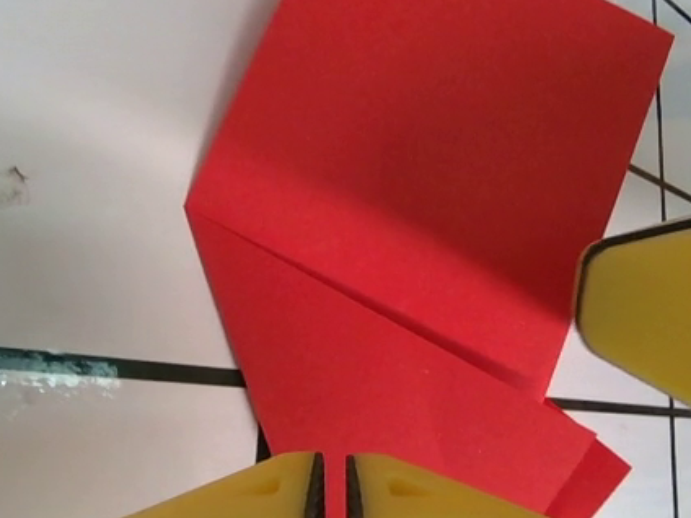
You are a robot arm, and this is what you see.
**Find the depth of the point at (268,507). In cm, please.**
The distance between the lens and the point at (268,507) is 7.4 centimetres.

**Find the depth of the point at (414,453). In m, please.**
The z-distance from the camera to the point at (414,453) is 0.159 metres.

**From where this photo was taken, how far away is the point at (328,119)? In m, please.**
The point at (328,119) is at a depth of 0.161 metres.

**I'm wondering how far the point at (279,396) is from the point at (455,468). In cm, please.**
The estimated distance from the point at (279,396) to the point at (455,468) is 4.9 centimetres.

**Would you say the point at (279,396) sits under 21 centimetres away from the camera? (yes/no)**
Yes.

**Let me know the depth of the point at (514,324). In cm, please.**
The point at (514,324) sits 16.9 centimetres from the camera.

